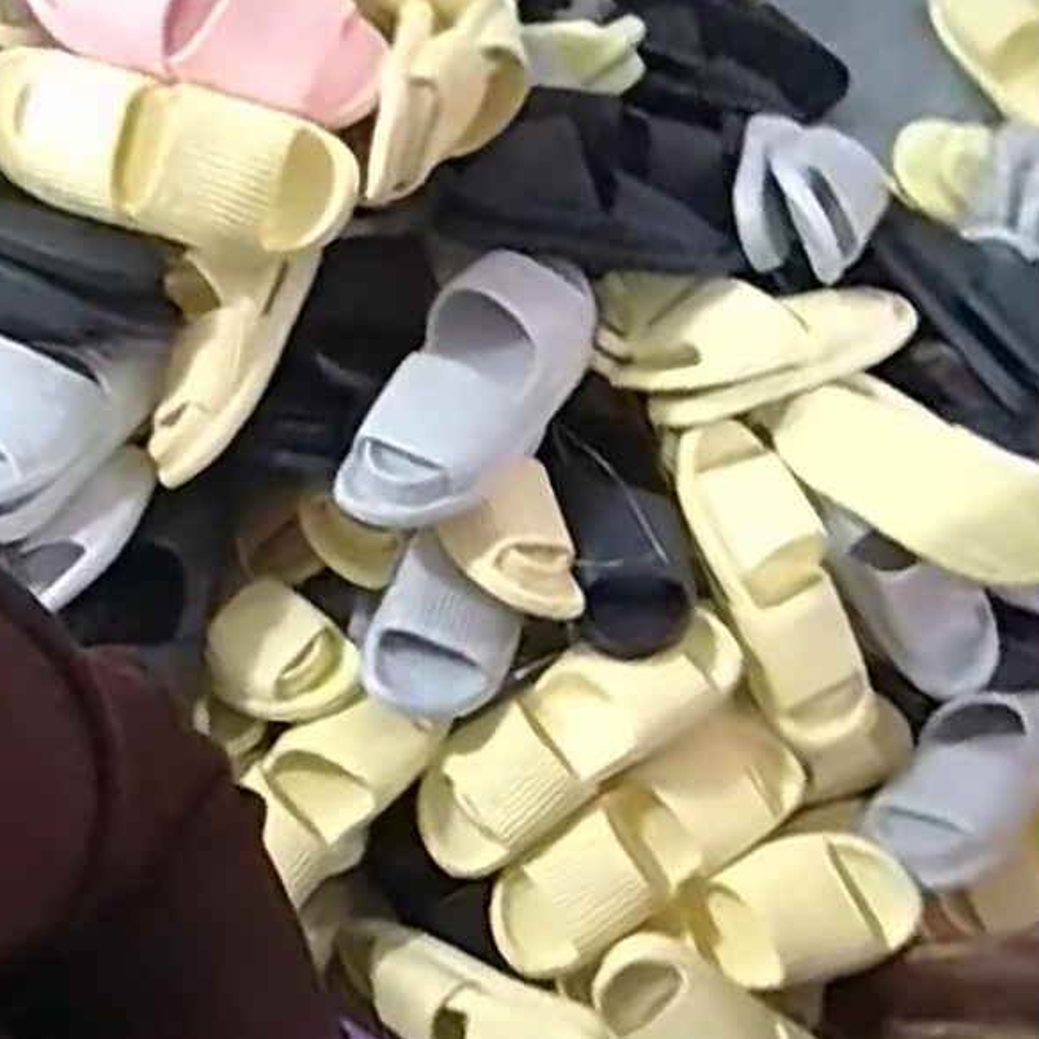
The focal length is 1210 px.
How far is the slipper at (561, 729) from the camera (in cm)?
97.8
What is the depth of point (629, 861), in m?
0.955
